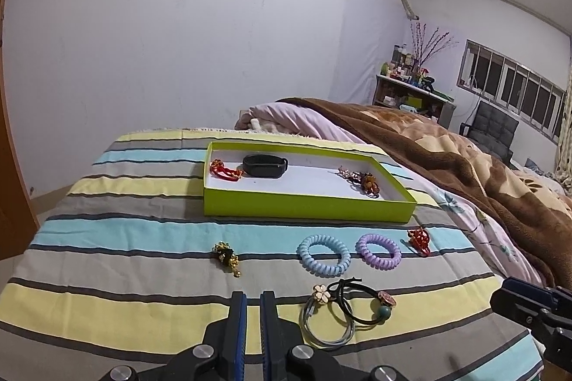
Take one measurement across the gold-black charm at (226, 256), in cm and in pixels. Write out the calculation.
True size ≈ 3.4 cm
Endpoints: (217, 244), (240, 273)
Size in pixels = √((240 - 217)² + (273 - 244)²) = 37 px
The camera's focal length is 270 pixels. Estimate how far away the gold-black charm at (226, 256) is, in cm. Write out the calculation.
Depth = focal length × true size / size in pixels = 270 × 3.4 / 37 = 24.8 cm
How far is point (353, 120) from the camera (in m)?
0.748
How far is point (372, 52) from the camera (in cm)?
183.7
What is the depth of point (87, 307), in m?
0.181
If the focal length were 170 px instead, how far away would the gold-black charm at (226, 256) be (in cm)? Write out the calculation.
Depth = focal length × true size / size in pixels = 170 × 3.4 / 37 = 15.6 cm
